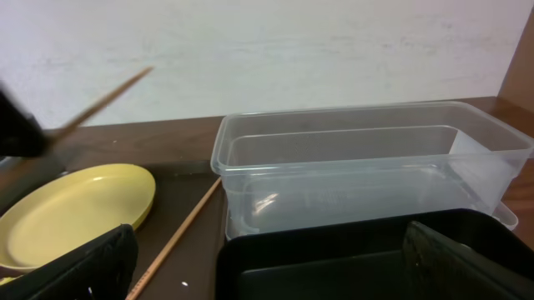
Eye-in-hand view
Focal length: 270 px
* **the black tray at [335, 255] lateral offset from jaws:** Right by 2.8 in
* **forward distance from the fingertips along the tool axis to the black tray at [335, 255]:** 5.2 in
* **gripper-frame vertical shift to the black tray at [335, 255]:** Down by 5.5 in
